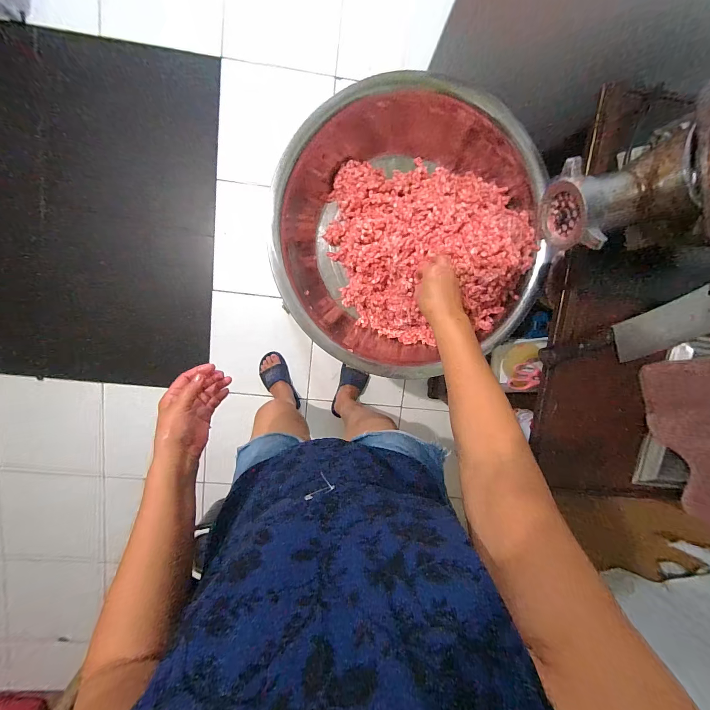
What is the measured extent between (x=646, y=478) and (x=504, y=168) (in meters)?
0.738

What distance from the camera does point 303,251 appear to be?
0.753 metres

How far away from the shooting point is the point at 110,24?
104.6cm

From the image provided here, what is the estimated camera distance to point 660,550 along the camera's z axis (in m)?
0.803

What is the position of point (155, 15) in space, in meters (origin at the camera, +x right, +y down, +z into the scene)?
(-0.668, -1.135, 1.069)

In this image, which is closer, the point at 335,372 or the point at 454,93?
the point at 454,93

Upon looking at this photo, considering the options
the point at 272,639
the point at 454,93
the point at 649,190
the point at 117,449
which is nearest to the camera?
the point at 272,639

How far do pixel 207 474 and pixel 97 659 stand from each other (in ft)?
3.563

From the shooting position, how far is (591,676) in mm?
189

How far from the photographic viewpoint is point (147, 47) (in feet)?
3.500

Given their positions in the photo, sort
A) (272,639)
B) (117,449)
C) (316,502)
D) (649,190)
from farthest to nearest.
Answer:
(117,449) → (649,190) → (316,502) → (272,639)

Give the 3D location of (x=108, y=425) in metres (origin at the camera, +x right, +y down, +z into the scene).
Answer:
(-1.004, 0.289, 1.300)

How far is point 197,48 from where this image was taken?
1.089 meters

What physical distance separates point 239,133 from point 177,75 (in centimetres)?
28.5

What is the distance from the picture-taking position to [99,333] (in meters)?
1.327

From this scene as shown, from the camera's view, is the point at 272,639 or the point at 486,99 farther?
the point at 486,99

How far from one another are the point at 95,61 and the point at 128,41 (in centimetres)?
12.6

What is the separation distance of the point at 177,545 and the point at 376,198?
73.7cm

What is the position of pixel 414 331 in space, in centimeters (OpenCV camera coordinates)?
(15.0, -5.9, 81.3)

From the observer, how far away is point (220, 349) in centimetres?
123.7

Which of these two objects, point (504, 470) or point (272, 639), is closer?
point (272, 639)

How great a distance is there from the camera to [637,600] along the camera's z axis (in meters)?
0.833

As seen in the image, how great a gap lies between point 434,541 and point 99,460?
1549mm
